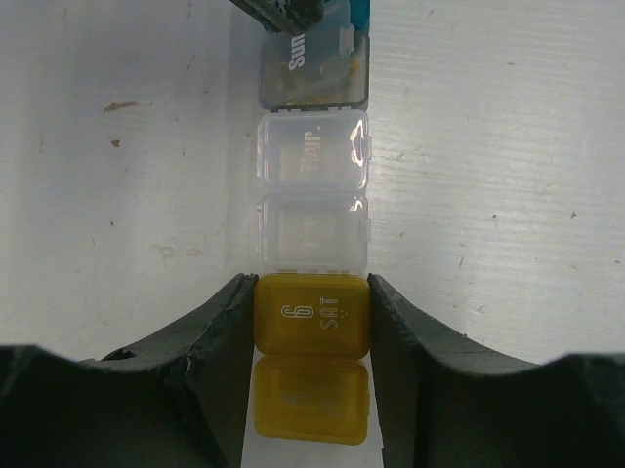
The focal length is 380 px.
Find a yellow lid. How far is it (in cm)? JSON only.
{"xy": [307, 314], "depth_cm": 13.2}
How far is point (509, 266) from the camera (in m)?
0.146
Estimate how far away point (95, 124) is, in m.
0.169
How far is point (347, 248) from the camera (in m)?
0.134
